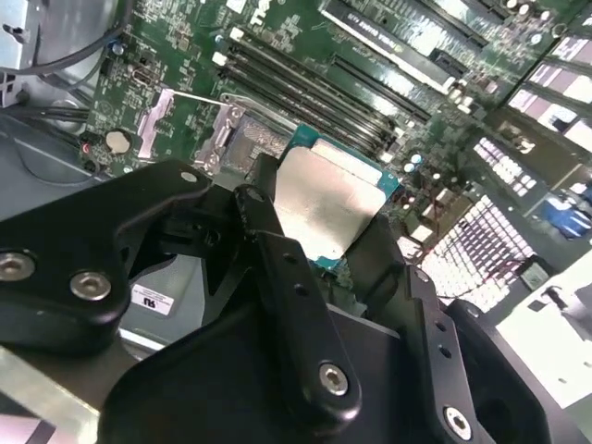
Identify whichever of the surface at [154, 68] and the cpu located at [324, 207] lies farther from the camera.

The surface at [154, 68].

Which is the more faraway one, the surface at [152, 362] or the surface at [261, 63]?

The surface at [261, 63] is farther.

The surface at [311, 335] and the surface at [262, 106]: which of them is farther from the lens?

The farther one is the surface at [262, 106].

